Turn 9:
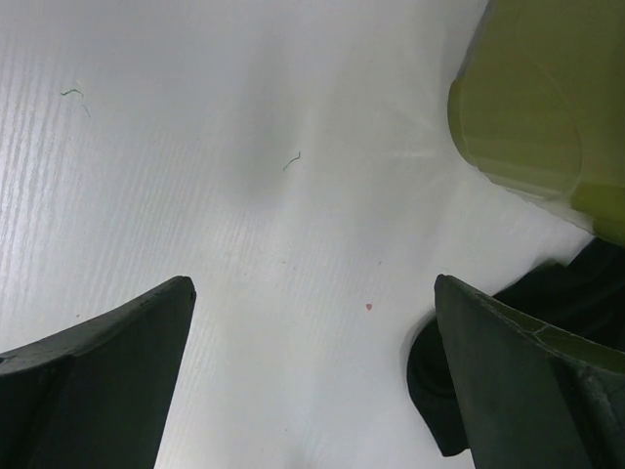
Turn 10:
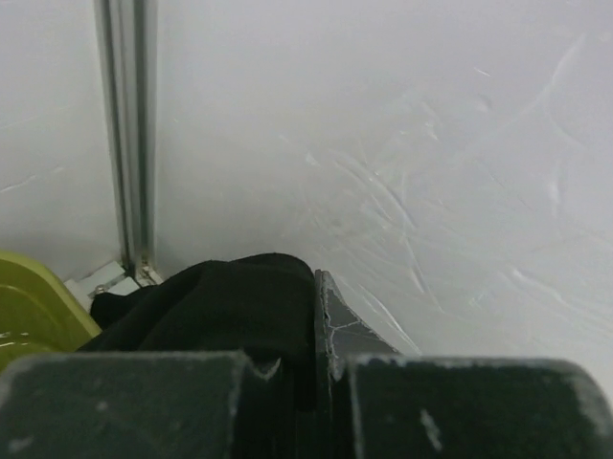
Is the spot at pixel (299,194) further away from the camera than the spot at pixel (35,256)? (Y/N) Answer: N
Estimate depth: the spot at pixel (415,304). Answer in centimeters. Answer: About 26.8 centimetres
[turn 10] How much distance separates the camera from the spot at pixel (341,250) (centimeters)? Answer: About 28.9 centimetres
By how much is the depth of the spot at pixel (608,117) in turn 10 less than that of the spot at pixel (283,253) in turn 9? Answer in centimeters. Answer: 15.2 centimetres
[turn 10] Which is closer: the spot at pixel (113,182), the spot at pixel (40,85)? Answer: The spot at pixel (40,85)
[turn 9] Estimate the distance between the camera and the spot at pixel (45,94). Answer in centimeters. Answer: About 23.6 centimetres
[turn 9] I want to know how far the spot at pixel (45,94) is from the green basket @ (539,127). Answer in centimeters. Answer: About 27.0 centimetres
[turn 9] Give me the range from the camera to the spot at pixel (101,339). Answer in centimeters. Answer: About 8.9 centimetres
